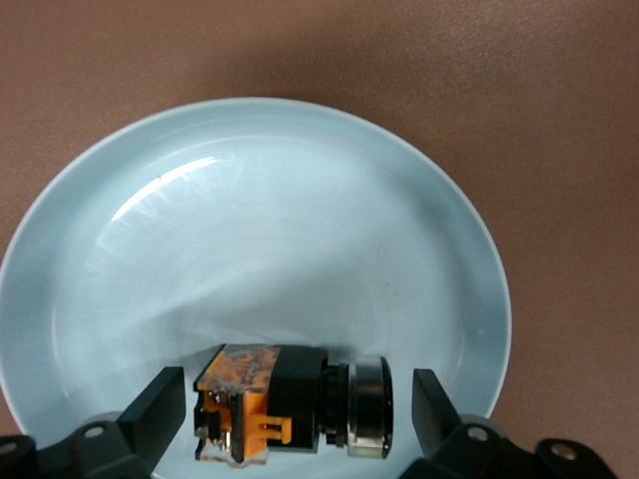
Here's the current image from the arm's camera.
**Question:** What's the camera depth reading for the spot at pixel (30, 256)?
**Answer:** 129 mm

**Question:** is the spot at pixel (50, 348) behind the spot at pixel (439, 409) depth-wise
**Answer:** Yes

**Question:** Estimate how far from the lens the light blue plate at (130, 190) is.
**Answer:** 132 mm

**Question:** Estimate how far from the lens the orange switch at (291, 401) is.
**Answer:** 125 mm

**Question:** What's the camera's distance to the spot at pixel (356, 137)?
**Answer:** 127 mm

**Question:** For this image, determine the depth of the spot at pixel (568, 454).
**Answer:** 94 mm

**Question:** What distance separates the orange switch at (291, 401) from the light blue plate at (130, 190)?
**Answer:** 89 mm

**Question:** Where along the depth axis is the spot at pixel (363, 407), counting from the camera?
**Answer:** 127 mm

